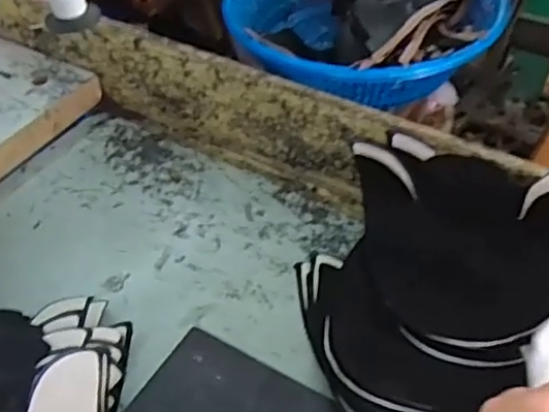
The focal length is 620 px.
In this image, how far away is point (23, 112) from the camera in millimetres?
695

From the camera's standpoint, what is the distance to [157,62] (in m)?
0.68

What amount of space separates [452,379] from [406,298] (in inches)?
3.82

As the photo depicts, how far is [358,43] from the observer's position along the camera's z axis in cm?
118.0

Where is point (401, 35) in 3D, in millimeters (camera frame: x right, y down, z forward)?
(226, -303, 1138)

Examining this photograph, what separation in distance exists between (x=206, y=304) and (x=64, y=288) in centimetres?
13.5

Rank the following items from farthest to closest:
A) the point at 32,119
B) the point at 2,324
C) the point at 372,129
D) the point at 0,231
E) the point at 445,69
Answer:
1. the point at 445,69
2. the point at 32,119
3. the point at 0,231
4. the point at 372,129
5. the point at 2,324

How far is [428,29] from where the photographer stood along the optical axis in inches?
47.01

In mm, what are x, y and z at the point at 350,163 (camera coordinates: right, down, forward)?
(74, -41, 616)

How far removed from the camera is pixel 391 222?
0.58m

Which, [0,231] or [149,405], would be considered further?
[0,231]

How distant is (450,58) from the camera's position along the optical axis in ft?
3.75

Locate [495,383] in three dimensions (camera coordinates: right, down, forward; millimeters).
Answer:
(152, 123, 437)

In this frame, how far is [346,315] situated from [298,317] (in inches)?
1.94

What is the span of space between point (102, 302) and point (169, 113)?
26.7 centimetres

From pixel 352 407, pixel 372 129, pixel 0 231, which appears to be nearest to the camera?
pixel 352 407

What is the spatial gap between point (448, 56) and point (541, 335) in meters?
0.80

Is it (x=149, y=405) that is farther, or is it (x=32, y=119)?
(x=32, y=119)

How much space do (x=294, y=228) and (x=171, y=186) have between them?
145mm

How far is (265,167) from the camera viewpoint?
69.4cm

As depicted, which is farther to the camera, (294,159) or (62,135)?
(62,135)

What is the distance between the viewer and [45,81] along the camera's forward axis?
0.75 m

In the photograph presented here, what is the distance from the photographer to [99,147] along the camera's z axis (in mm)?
726
